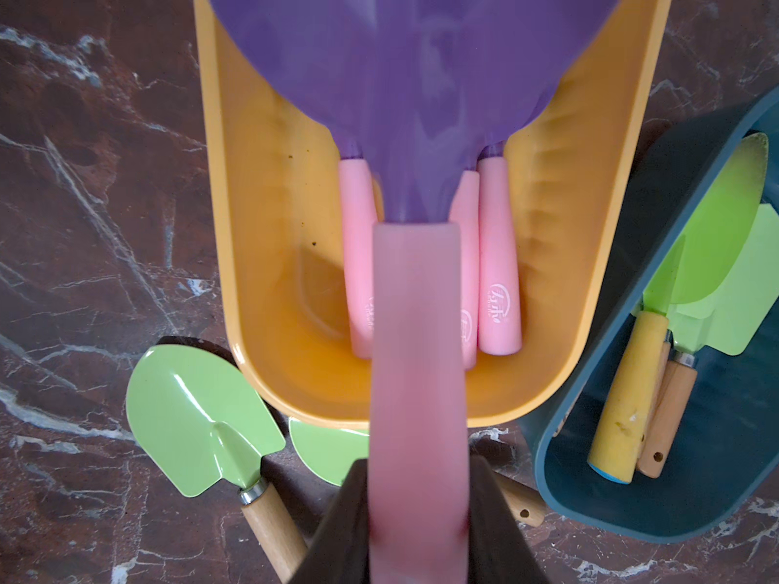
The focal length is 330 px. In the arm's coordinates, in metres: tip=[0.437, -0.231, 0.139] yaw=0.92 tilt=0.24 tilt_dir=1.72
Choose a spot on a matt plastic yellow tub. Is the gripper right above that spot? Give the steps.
Matt plastic yellow tub: at (270, 151)
Going straight down, the gripper lands at: (387, 314)
Gap right in the image ~ -0.053 m
Gap up in the image ~ 0.090 m
Image right, in the arm's axes = (cos(yaw), sin(yaw)) = (cos(0.92), sin(0.92)) = (0.606, 0.796)
Image up, in the arm's axes = (-sin(yaw), cos(yaw)) = (-0.796, 0.606)
Move = gap right * image right + gap up * image up = -0.053 * (0.606, 0.796) + 0.090 * (-0.796, 0.606) = (-0.104, 0.012) m
New position = tip + move = (0.437, -0.231) + (-0.104, 0.012) = (0.333, -0.219) m
Distance to move = sqrt((-0.104)**2 + 0.012**2) = 0.105 m
Lined up (within 0.02 m)? 0.105 >= 0.02, so no
